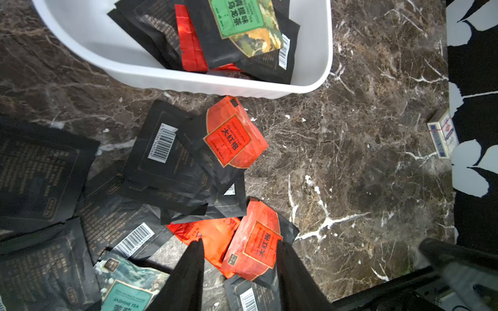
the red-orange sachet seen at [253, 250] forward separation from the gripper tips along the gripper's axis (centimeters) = 7.1
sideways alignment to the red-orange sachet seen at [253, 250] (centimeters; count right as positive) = 1.0
